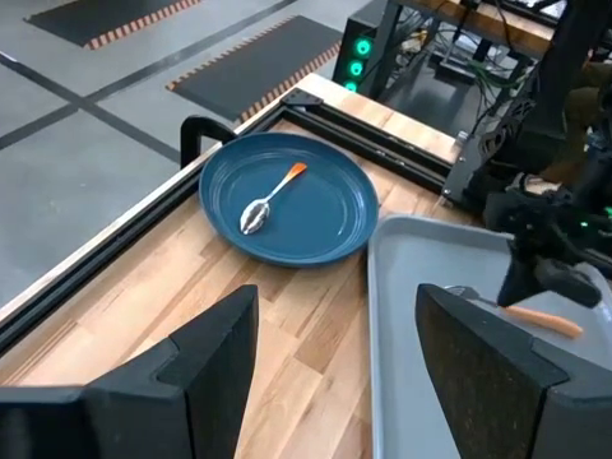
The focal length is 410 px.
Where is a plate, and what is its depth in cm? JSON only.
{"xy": [320, 223], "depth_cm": 58.9}
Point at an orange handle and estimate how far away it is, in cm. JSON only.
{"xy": [547, 320], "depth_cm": 53.8}
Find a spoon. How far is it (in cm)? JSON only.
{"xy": [255, 214], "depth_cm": 57.0}
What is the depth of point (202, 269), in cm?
50.6
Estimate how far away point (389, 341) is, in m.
0.488
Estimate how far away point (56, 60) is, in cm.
227.0
